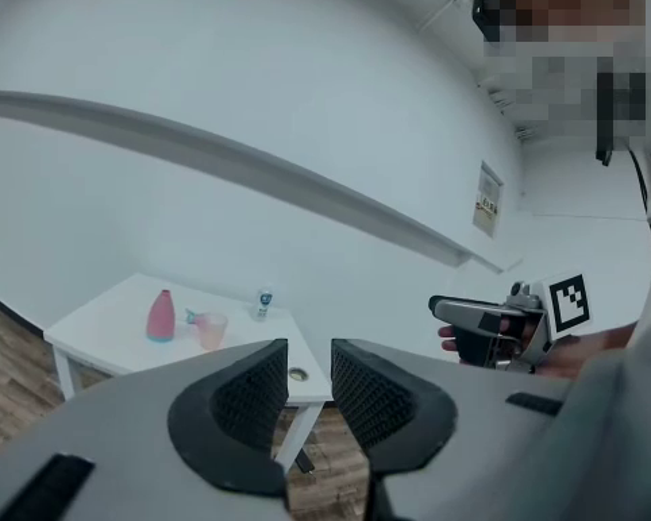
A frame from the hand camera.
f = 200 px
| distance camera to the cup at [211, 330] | 54 cm |
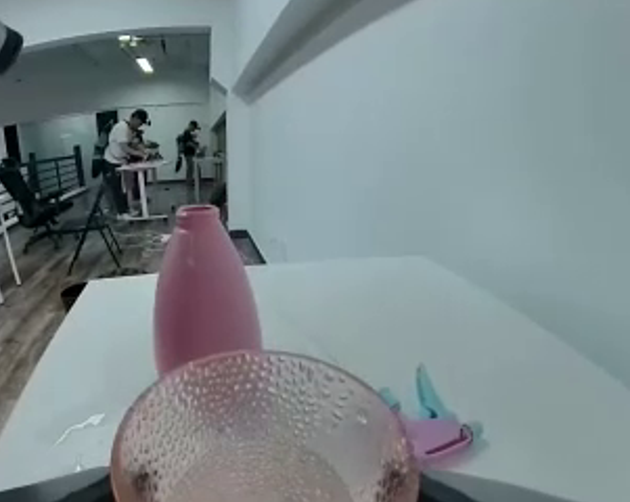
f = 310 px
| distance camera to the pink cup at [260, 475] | 9 cm |
